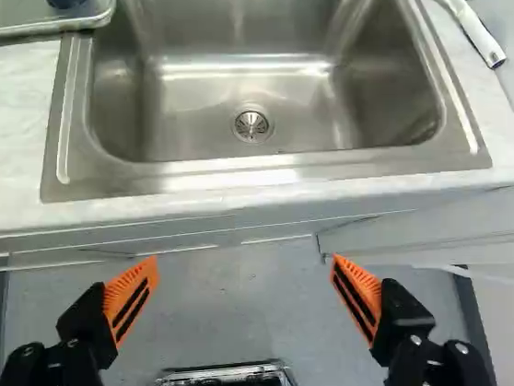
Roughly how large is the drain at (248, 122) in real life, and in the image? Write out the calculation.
Real size ≈ 9.1 cm
Endpoints: (241, 112), (261, 142)
Size in the image = √((261 − 241)² + (142 − 112)²) = 36 px
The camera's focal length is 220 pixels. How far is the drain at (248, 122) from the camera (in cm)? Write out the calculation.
Distance = focal length × real size / size in the image = 220 × 9.1 / 36 = 55.6 cm
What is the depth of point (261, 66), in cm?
56.8
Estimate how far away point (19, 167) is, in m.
0.270
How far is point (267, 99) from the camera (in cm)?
55.3
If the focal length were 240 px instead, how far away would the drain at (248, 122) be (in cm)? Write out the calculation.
Distance = focal length × real size / size in the image = 240 × 9.1 / 36 = 60.7 cm
